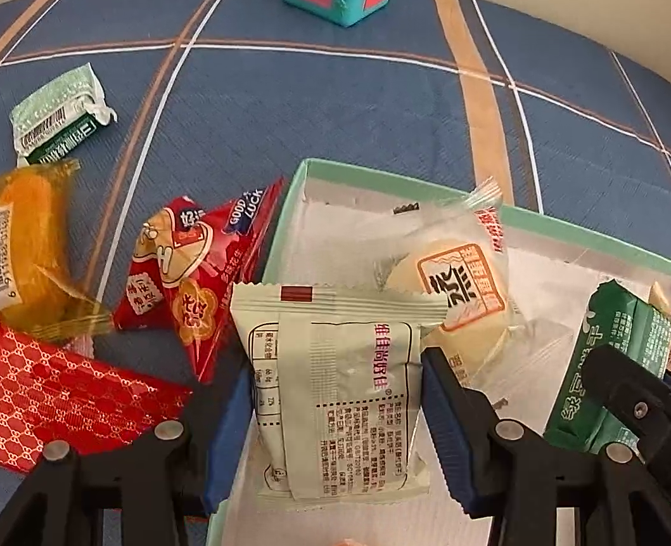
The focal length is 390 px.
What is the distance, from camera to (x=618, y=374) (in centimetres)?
10.4

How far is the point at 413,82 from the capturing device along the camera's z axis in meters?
0.235

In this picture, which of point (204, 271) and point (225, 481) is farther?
point (204, 271)

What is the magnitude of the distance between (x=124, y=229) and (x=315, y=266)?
0.328 ft

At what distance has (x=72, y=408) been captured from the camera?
0.377 ft

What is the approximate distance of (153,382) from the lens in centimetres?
13.9

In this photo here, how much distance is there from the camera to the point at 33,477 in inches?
2.13

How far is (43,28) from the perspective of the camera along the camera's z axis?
23.1cm

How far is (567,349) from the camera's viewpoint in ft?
0.595

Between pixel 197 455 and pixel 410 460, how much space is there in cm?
7.1

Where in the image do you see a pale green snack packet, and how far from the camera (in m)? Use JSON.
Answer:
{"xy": [336, 386], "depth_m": 0.109}

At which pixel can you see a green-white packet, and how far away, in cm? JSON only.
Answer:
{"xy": [61, 120], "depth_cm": 16.7}

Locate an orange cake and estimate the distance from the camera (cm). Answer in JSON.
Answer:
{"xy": [19, 247], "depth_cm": 12.2}

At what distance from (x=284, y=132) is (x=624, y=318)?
191 mm

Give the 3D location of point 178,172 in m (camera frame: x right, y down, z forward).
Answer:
(-0.084, -0.053, 0.191)

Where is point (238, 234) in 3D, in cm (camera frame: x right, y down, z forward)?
(-3.3, -1.3, 13.1)

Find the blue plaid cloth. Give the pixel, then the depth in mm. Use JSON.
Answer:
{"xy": [311, 94], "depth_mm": 219}

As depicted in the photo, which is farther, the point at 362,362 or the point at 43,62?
the point at 43,62

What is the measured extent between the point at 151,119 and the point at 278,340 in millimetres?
171

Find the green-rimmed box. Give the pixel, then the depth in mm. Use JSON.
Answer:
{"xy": [558, 231], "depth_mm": 182}

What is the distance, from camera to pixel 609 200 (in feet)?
0.742
